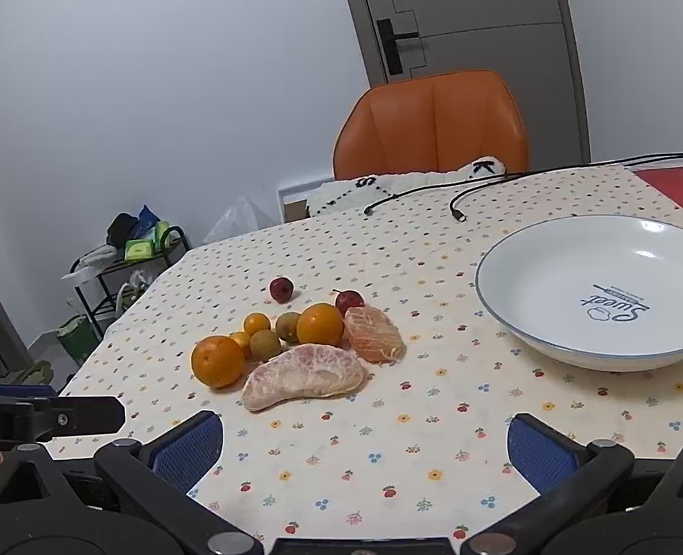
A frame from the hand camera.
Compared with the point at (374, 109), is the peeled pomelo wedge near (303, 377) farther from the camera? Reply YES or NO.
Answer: NO
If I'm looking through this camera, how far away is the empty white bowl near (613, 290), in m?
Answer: 0.309 m
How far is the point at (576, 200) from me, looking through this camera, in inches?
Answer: 19.6 in
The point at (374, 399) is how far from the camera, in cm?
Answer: 28.9 cm
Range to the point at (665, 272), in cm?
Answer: 29.3 cm
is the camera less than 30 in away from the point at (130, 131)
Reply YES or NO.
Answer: NO
